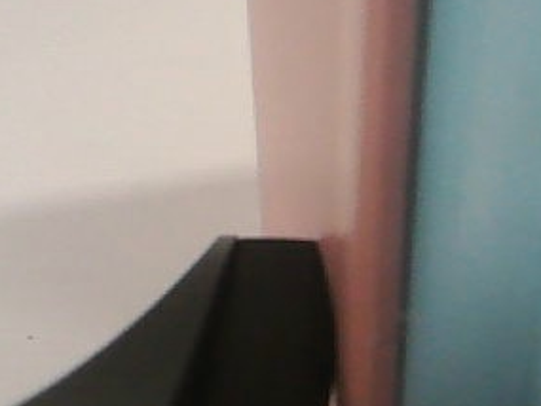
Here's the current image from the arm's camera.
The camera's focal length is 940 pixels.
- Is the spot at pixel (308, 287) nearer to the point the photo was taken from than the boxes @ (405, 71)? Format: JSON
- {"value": false}
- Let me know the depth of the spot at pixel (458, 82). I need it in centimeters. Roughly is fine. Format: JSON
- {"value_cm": 7}
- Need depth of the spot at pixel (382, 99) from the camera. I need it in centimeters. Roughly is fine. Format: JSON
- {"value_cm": 8}
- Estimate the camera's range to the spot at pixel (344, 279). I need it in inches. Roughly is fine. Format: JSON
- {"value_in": 4}
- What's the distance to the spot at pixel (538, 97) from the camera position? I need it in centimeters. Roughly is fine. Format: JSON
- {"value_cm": 6}
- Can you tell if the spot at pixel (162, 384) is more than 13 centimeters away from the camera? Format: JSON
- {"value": false}
